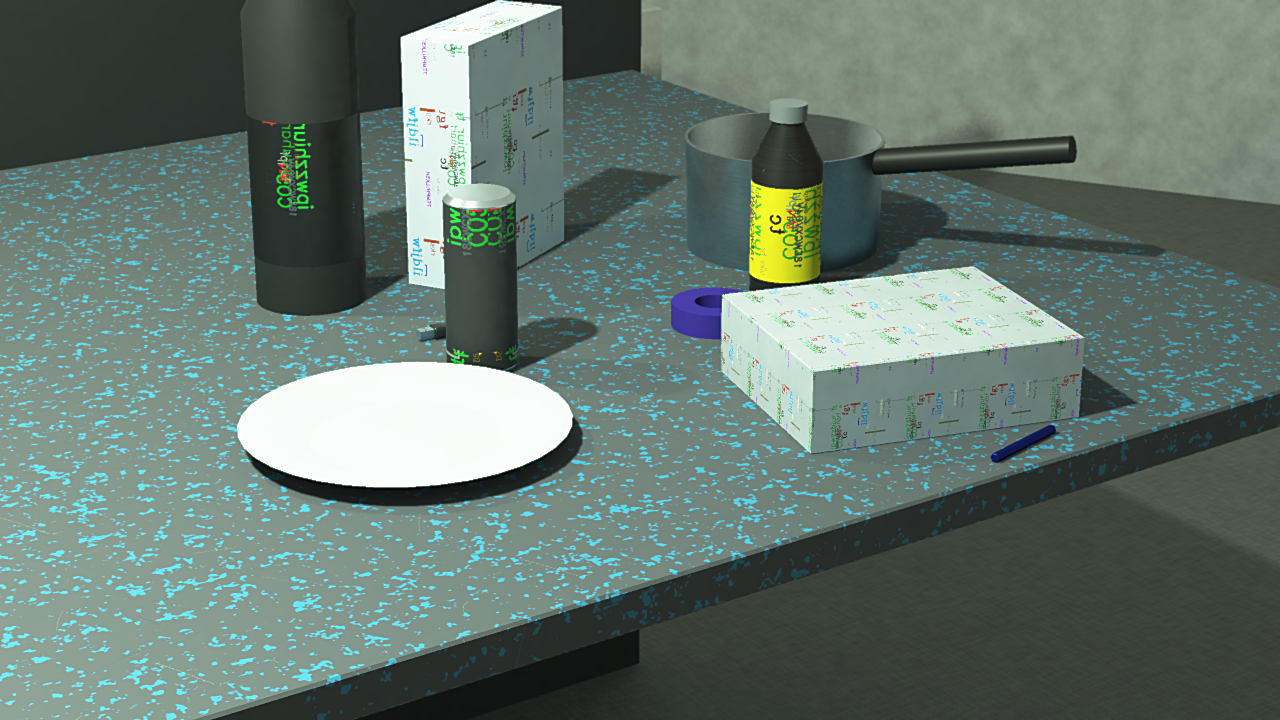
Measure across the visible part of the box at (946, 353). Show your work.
Actual span ≈ 25.5 cm
Edges: (729, 378), (1084, 338)
Span in pixels = √((1084 − 729)² + (378 − 338)²) = 357 px
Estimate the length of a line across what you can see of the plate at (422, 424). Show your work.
Actual span ≈ 22.6 cm
Edges: (238, 424), (571, 424)
Span in pixels = 571 − 238 = 333 px
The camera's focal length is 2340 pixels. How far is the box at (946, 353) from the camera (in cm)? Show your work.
Depth = focal length × actual span / span in pixels = 2340 × 25.5 / 357 = 167.1 cm
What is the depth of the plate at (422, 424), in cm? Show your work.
Depth = focal length × actual span / span in pixels = 2340 × 22.6 / 333 = 158.8 cm
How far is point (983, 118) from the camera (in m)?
4.96
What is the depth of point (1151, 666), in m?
2.89
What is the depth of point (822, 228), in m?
1.94
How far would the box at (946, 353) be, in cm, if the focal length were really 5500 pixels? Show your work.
Depth = focal length × actual span / span in pixels = 5500 × 25.5 / 357 = 392.9 cm
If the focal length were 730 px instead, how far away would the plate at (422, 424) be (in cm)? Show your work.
Depth = focal length × actual span / span in pixels = 730 × 22.6 / 333 = 49.5 cm
